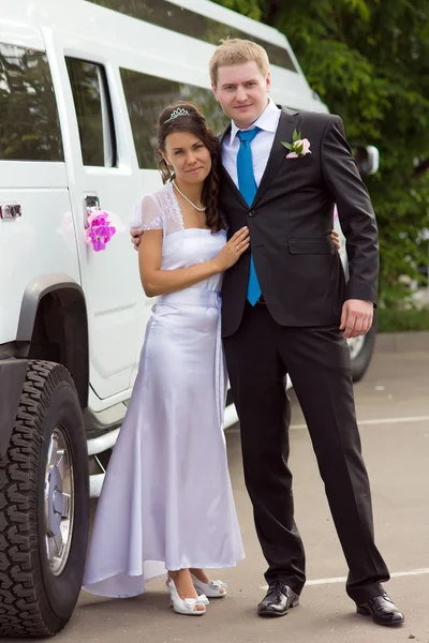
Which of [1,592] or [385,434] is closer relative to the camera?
[1,592]

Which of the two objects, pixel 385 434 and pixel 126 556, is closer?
pixel 126 556

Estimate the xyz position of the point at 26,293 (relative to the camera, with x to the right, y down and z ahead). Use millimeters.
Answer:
(-633, -96, 6065)

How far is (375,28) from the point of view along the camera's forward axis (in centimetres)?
1749

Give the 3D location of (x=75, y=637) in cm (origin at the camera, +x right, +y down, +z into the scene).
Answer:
(-47, 107, 611)

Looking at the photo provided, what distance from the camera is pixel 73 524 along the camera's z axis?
6.40m

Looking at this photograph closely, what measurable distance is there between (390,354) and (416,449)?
20.2 feet

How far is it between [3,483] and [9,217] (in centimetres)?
87

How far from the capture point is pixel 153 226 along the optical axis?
6.32 metres

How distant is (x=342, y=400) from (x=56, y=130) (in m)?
1.54

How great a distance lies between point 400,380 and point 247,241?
828cm

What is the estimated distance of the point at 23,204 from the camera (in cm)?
606

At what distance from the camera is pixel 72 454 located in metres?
6.38

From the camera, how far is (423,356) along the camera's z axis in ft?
53.4

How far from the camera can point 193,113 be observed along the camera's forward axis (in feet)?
20.6

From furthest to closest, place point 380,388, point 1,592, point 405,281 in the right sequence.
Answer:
1. point 405,281
2. point 380,388
3. point 1,592

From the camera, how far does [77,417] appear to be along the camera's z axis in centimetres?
638

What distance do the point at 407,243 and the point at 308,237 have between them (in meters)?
12.4

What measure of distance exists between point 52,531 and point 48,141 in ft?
4.82

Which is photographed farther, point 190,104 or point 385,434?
point 385,434

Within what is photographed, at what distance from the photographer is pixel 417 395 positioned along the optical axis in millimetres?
13228

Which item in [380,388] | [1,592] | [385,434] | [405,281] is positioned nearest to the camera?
[1,592]

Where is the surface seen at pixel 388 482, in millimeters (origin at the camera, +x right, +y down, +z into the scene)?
(900, 834, 9321)
